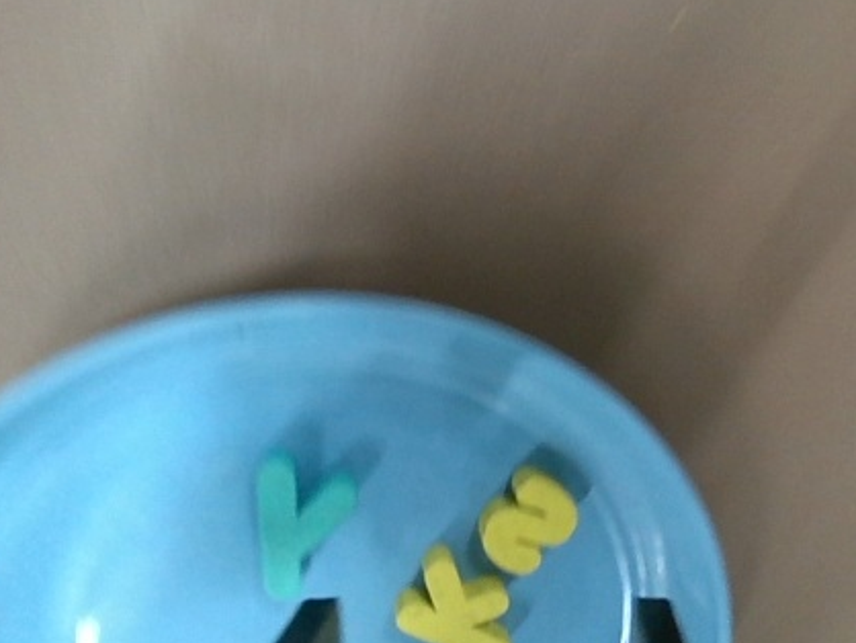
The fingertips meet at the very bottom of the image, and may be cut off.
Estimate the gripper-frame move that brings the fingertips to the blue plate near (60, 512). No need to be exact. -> 10 centimetres to the left, then 2 centimetres up, then 1 centimetre forward.
